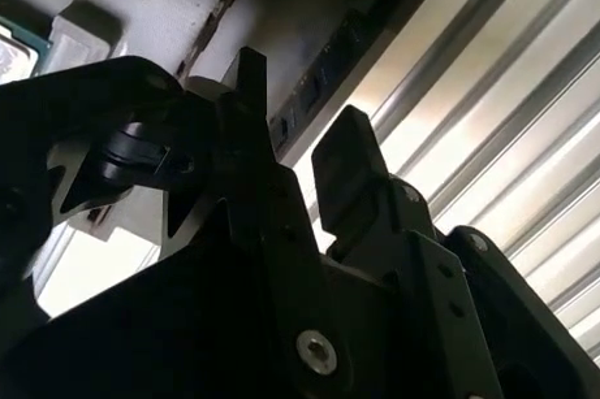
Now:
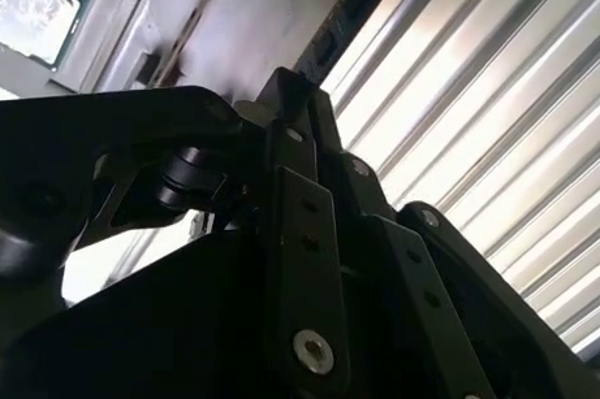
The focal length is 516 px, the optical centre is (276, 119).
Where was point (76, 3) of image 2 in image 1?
[33, 54]
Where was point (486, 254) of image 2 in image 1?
hidden
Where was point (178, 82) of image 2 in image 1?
hidden
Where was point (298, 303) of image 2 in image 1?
on the gripper
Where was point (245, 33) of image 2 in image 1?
hidden
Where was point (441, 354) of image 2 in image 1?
on the gripper
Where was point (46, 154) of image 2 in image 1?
on the gripper
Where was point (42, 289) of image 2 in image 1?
on the gripper
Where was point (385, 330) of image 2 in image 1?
on the gripper
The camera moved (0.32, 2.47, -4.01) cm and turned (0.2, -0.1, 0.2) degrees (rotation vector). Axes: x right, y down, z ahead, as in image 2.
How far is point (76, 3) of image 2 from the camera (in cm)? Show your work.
Same point in image 1: (33, 54)
Lens distortion: small
Corrected for the turn = (33, 54) rotated by (-0.2, 0.1, -0.2) degrees = (34, 57)
Disparity in y = 57 − 3 = 54 px
Pixels from centre = 57 − 119 = -62 px
Depth = (focal length × move down − pixels from centre × move ahead) / disparity = (516 × 2.47 − (-62) × (-4.01)) / 54 = (1274.52 − 248.62) / 54 = 1025.9 / 54 = 19.0 cm
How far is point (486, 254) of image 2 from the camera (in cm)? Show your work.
Same point in image 1: hidden, so can't triangulate
Estimated depth ≈ 27.3 cm
